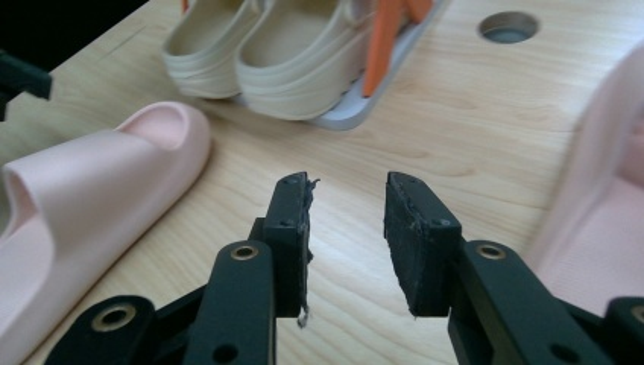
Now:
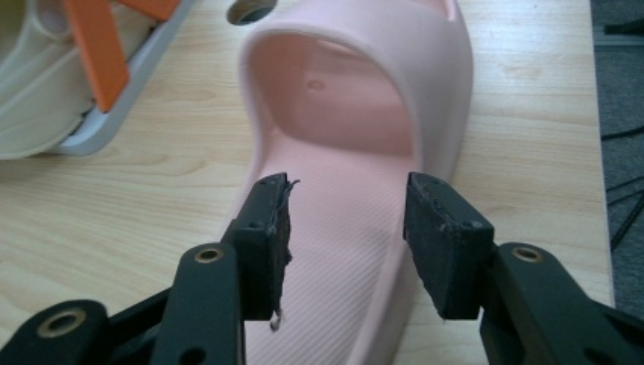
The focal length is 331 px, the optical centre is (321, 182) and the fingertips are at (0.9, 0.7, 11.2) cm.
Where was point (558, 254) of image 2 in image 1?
out of view
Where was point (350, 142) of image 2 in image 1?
out of view
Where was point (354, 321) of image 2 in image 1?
out of view
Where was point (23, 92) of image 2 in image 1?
[321, 66]
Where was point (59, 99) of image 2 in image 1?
[337, 78]
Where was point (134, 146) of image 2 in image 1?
[389, 135]
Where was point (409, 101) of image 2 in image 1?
out of view
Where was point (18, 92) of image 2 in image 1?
[319, 65]
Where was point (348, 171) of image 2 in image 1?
out of view
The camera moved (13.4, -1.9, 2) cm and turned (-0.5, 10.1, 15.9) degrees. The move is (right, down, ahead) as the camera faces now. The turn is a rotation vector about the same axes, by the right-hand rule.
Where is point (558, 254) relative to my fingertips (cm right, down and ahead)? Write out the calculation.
In image 1: out of view, so can't triangulate
Depth: about 14.0 cm
Right of the camera = (x - centre x) * depth / focal length = (558 - 321) * 14.0 / 331 = 10.0 cm
Down from the camera = (y - centre y) * depth / focal length = (254 - 182) * 14.0 / 331 = 3.0 cm
From the fingertips = (right, down, depth) - fingertips = (10.0, 3.0, 14.0) - (0.9, 0.7, 11.2) = (9.1, 2.3, 2.8) cm
Between the fingers? no
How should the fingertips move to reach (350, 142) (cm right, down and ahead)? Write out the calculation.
In image 1: out of view, so can't triangulate
Depth: about 18.4 cm
Right of the camera = (x - centre x) * depth / focal length = (350 - 321) * 18.4 / 331 = 1.6 cm
Down from the camera = (y - centre y) * depth / focal length = (142 - 182) * 18.4 / 331 = -2.2 cm
From the fingertips = (right, down, depth) - fingertips = (1.6, -2.2, 18.4) - (0.9, 0.7, 11.2) = (0.7, -2.9, 7.2) cm
Between the fingers? no
